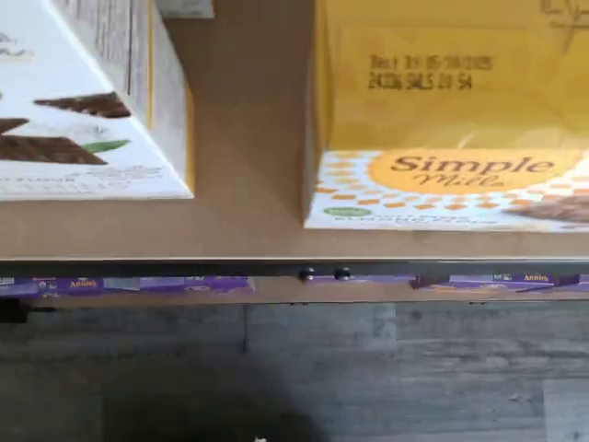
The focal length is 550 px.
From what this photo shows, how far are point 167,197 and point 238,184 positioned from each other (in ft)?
0.113

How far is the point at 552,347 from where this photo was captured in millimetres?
989

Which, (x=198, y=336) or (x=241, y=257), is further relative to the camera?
(x=198, y=336)

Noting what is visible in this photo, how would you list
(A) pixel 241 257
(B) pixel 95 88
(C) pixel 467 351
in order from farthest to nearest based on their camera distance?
(C) pixel 467 351 → (A) pixel 241 257 → (B) pixel 95 88

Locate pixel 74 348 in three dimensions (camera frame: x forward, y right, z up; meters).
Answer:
(0.963, -0.394, -0.202)

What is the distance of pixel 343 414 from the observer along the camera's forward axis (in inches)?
37.70

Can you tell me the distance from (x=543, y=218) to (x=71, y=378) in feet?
2.992

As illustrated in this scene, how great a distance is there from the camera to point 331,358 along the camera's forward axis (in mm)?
973

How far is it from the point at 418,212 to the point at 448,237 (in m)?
0.063

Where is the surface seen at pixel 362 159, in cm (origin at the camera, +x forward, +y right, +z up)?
(14.7, 1.6, 1.9)

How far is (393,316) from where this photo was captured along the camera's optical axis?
988 mm

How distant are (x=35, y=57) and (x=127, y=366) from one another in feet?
2.992

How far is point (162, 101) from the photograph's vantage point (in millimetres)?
199

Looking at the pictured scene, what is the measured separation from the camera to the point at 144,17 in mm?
175

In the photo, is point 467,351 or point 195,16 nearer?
point 195,16

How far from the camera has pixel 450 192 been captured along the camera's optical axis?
0.182m

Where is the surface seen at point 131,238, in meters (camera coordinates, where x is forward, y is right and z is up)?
(0.266, -0.082, -0.004)

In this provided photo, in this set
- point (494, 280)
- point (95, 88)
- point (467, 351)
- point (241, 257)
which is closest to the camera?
point (95, 88)

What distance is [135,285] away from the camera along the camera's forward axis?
875 mm

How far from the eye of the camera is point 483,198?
190mm

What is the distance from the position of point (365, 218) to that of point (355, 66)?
9.8cm

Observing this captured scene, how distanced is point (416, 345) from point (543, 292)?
22.9cm

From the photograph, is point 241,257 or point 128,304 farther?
point 128,304
